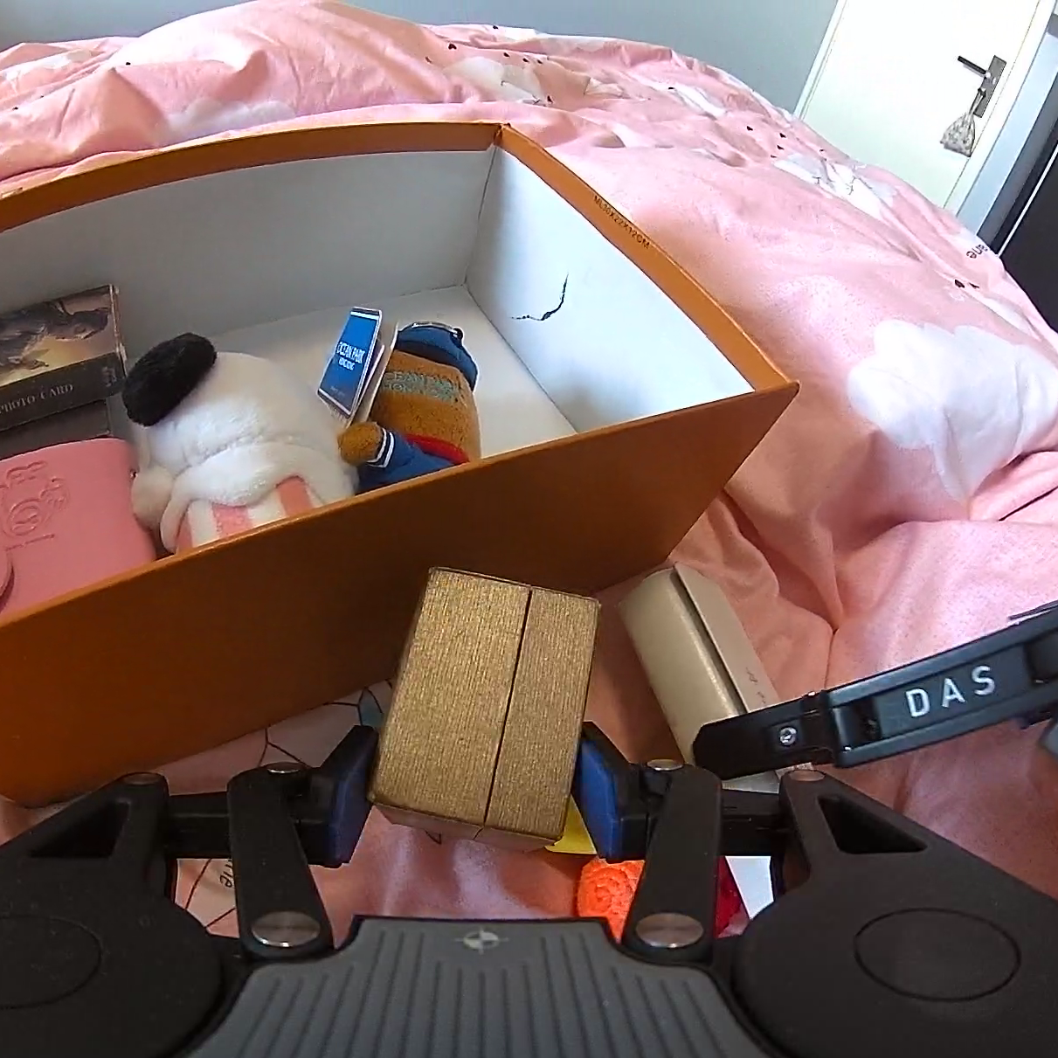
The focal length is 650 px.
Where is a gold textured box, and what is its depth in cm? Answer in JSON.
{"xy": [484, 719], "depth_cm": 13.5}
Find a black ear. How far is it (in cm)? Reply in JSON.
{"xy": [173, 369], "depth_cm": 17.6}
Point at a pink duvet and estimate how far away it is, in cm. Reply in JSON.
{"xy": [930, 490], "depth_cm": 26.2}
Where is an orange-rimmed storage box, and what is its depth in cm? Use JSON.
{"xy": [625, 396], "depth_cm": 28.7}
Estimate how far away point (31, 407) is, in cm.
21.7
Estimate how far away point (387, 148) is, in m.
0.265
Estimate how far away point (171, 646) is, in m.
0.147
